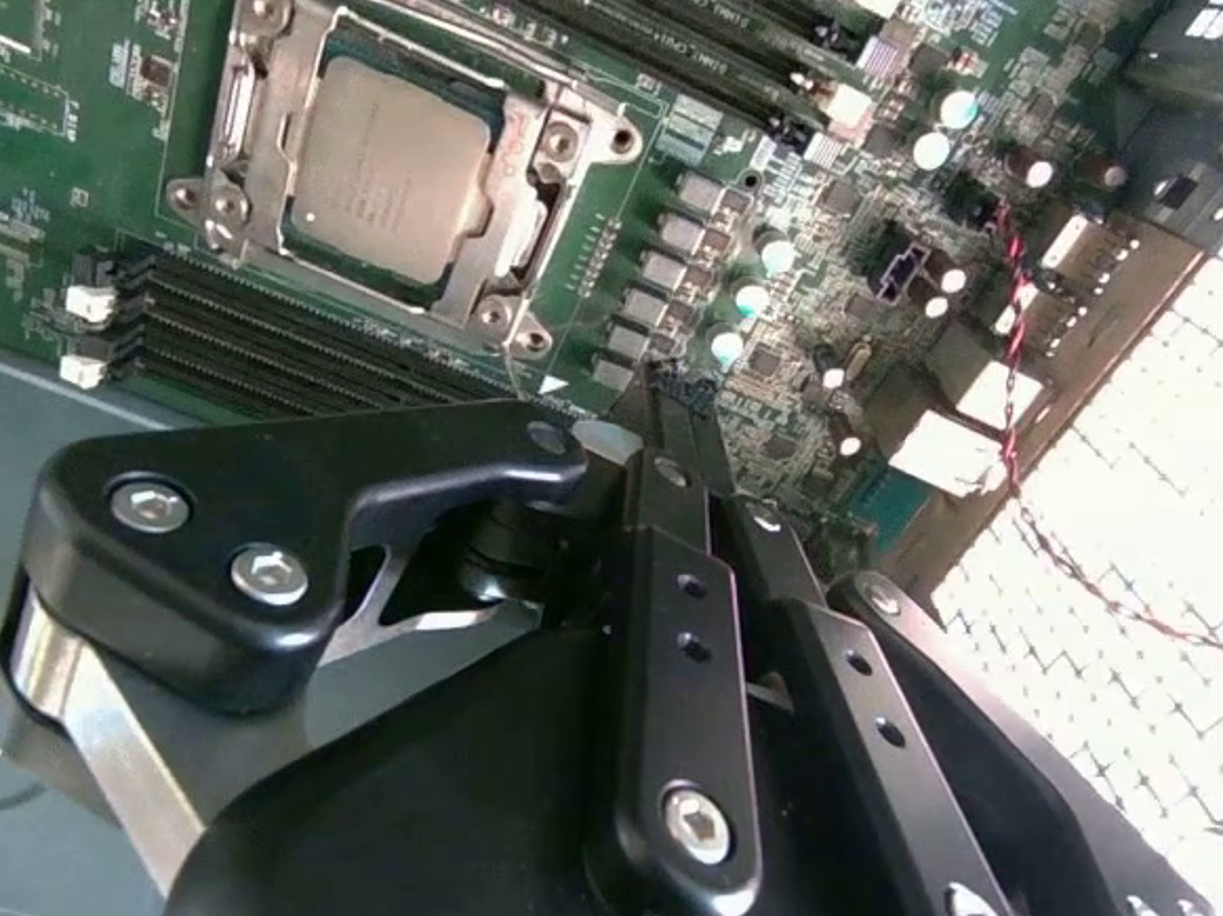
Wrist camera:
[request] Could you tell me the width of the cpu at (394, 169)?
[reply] 4.4 centimeters
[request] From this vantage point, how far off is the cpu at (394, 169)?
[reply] It's about 19.3 centimeters away.
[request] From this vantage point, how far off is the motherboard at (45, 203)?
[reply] It's about 20.9 centimeters away.
